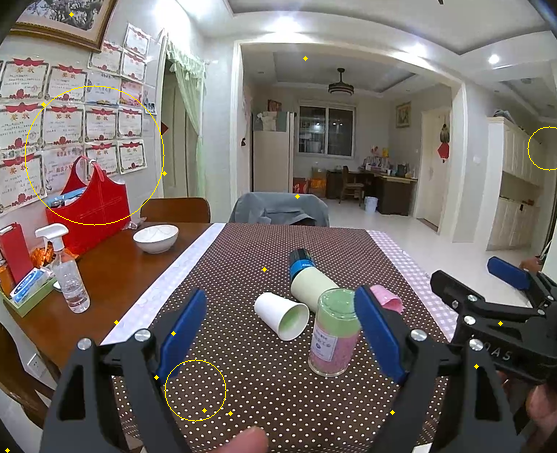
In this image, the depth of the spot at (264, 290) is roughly 1.7 feet.
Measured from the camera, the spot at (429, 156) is 10.9 feet away.
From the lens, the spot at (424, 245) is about 8.3 feet away.
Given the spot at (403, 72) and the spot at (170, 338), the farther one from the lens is the spot at (403, 72).
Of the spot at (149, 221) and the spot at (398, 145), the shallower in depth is the spot at (149, 221).
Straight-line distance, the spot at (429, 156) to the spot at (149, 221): 14.3 feet.
